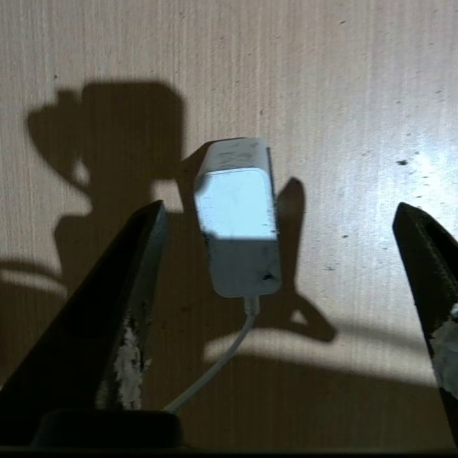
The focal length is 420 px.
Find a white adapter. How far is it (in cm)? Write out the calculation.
Location: (235, 202)
Edges: (199, 223), (275, 214)
Size in the image = √((275 − 199)² + (223 − 214)²) = 77 px
Physical size ≈ 2.8 cm
Distance from the camera = focal length × physical size / size in the image = 420 × 2.8 / 77 = 15.3 cm
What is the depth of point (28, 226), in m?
0.217
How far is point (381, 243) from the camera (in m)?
0.200
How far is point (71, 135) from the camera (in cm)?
20.7
